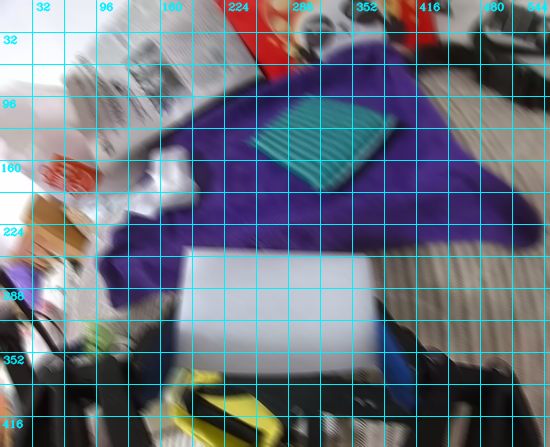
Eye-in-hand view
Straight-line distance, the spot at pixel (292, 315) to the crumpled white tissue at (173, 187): 21.3 cm.
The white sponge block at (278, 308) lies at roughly 9.7 cm from the camera.
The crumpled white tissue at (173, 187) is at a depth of 25.8 cm.
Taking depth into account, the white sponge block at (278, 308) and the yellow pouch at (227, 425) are 9.8 cm apart.
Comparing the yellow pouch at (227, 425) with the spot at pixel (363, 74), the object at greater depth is the spot at pixel (363, 74).
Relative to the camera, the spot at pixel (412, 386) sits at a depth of 5.9 cm.
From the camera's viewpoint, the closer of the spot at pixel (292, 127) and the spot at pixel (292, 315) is the spot at pixel (292, 315).
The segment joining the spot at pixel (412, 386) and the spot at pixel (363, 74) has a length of 28.7 cm.
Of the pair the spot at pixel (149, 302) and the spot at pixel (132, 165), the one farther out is the spot at pixel (132, 165).
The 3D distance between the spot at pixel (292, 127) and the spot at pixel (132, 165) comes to 29.4 cm.
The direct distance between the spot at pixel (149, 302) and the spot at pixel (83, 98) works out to 32.3 cm.
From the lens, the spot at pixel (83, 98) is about 27.9 cm away.
